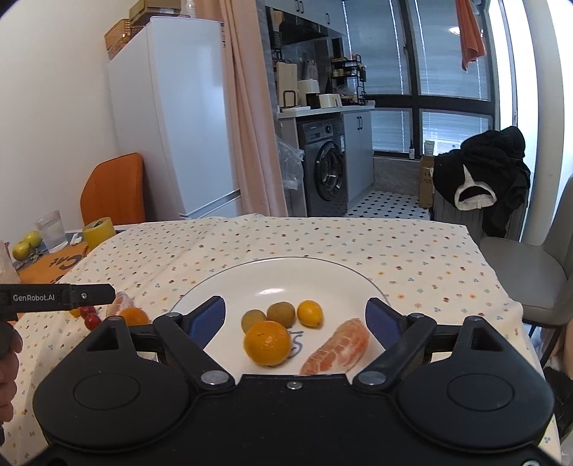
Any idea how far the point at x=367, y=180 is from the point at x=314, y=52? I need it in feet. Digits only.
4.9
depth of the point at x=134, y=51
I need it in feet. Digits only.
2.5
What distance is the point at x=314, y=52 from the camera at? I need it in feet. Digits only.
7.6
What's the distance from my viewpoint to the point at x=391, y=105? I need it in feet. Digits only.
7.6
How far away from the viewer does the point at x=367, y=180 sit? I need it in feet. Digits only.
8.3
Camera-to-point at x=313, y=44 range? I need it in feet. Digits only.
7.5
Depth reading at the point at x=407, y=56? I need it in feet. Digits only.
6.4
